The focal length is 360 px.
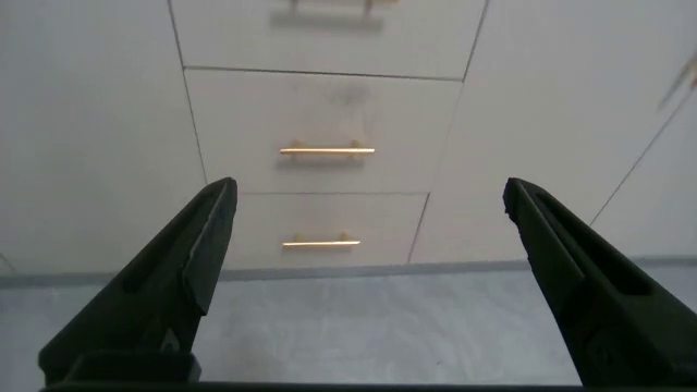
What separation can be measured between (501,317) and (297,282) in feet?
1.628

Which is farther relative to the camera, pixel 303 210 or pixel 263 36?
pixel 303 210

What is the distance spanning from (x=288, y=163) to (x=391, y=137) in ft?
0.612

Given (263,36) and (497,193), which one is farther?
(497,193)

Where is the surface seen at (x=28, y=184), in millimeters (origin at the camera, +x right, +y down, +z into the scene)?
(-545, -19, 601)

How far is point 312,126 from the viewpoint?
585 mm

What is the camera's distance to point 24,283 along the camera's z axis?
0.773 meters

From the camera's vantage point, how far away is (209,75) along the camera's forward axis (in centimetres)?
50.7

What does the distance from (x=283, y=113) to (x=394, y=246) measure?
42.4cm

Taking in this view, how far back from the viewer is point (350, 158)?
0.640 m

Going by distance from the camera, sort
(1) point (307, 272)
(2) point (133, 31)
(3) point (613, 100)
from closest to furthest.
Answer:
(2) point (133, 31), (3) point (613, 100), (1) point (307, 272)

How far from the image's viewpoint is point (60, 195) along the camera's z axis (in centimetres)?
62.2

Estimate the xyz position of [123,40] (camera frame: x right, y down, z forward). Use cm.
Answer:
(-29.5, -20.3, 46.3)

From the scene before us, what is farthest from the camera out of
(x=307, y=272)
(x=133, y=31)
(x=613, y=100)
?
(x=307, y=272)

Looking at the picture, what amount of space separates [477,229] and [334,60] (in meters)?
0.528

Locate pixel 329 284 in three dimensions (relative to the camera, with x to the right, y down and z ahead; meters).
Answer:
(-0.047, 0.213, 0.855)

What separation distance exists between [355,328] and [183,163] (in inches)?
19.28

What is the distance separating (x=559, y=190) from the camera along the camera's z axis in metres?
0.771

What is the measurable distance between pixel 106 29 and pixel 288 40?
9.06 inches

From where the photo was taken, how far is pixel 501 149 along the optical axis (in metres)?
0.674

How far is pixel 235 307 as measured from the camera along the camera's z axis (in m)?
0.777

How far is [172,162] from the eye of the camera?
0.600m

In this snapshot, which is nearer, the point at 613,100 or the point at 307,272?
the point at 613,100
